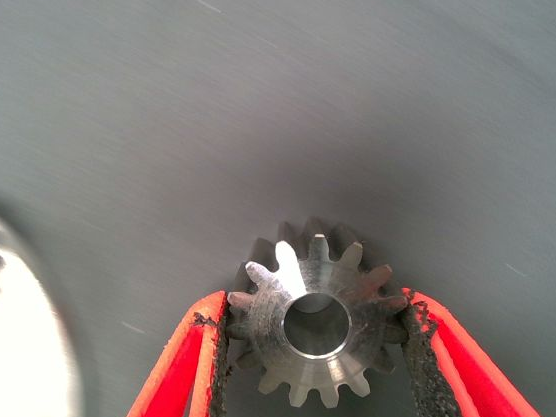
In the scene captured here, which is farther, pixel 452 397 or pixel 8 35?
pixel 8 35

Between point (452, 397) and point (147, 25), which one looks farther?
point (147, 25)

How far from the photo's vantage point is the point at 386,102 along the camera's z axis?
10.7 centimetres

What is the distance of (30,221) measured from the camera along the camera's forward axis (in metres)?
0.112

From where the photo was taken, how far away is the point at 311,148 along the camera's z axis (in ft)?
0.359

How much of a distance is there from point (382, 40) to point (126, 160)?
0.259 ft

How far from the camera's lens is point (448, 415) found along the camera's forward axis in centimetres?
6.7

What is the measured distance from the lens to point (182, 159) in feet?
0.359

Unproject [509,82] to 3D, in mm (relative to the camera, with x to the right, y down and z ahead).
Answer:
(66, -36, 107)

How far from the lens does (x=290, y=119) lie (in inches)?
4.24

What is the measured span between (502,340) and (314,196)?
76 millimetres

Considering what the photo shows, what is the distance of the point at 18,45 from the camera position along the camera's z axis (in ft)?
0.337

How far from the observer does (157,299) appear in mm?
117

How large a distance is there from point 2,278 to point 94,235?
2.6 centimetres

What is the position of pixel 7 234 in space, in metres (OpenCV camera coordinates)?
(-0.078, 0.007, 0.110)

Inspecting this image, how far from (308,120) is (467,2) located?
5.4 cm

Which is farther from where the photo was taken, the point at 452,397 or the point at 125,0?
the point at 125,0

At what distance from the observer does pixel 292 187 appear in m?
0.111

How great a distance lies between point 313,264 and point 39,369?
0.091 metres

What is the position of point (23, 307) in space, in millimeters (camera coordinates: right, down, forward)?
(-72, 28, 109)
